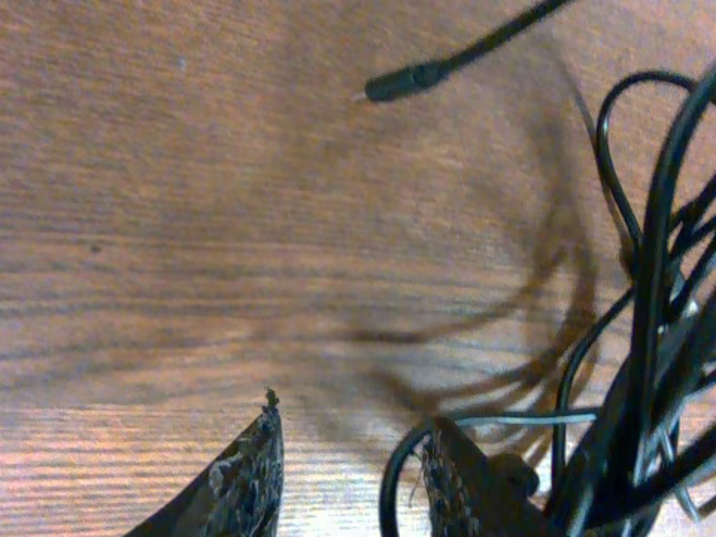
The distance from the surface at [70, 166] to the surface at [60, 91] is 1.7 cm.
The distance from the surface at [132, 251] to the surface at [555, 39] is 14.7 cm.
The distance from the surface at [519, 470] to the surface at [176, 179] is 13.0 cm.
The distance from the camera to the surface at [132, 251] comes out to 11.3 cm.
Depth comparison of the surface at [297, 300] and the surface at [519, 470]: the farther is the surface at [519, 470].
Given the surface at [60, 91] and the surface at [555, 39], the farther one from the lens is the surface at [555, 39].
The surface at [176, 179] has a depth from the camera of 11.7 cm.
